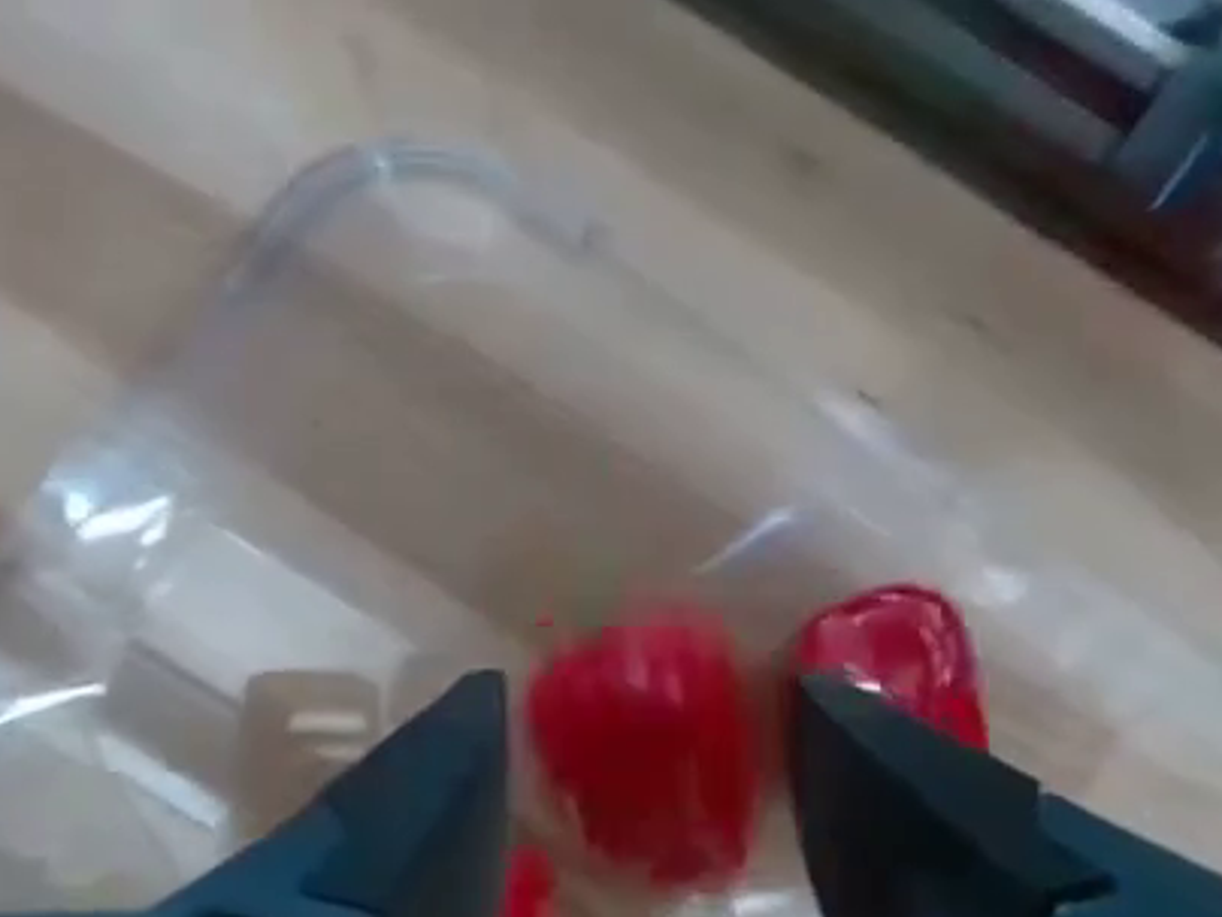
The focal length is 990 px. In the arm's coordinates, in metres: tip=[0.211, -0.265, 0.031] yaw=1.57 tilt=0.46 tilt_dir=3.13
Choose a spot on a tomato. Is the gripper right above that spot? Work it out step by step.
Tomato: at (645, 736)
Going straight down, the gripper lands at: (644, 700)
Offset right in the image: about 0.000 m
Offset up in the image: about -0.005 m
Image right, in the arm's axes = (cos(yaw), sin(yaw)) = (cos(1.57), sin(1.57)) = (0.001, 1.000)
Image up, in the arm's axes = (-sin(yaw), cos(yaw)) = (-1.000, 0.001)
Move = offset right * image right + offset up * image up = 0.000 * (0.001, 1.000) + (-0.005) * (-1.000, 0.001) = (0.005, 0.000) m
Goal = tip + move = (0.211, -0.265) + (0.005, 0.000) = (0.216, -0.265) m
Distance to move = sqrt(0.005^2 + 0.000^2) = 0.005 m
Lined up (within 0.02 m)? 0.005 < 0.02, so yes
